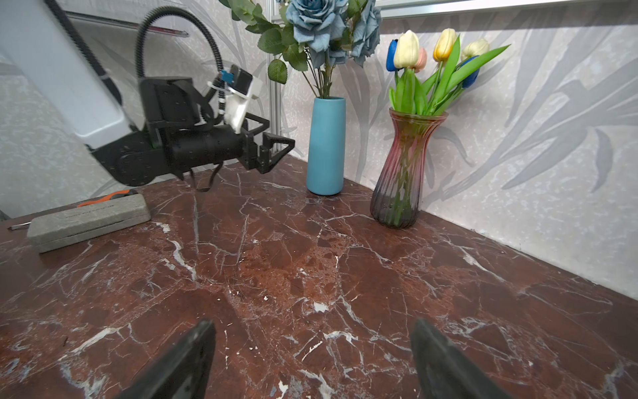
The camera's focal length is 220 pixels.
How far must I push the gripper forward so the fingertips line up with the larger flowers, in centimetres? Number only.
38.4
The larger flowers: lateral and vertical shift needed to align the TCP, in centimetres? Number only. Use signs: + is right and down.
[2.2, -16.8]
